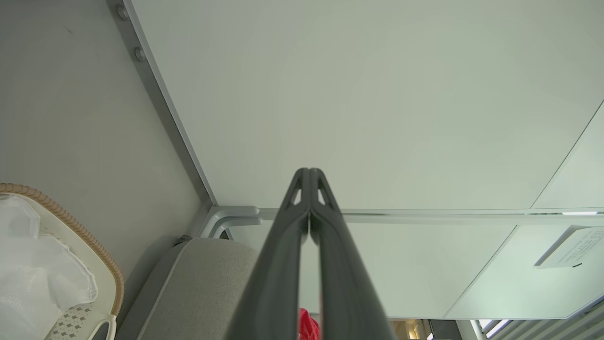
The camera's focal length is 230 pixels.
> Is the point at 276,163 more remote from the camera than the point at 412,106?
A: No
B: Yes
B
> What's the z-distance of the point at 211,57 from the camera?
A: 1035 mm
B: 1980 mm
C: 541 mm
C
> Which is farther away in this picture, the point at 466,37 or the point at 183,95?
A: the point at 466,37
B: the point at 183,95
B
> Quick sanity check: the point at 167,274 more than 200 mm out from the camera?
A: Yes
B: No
A
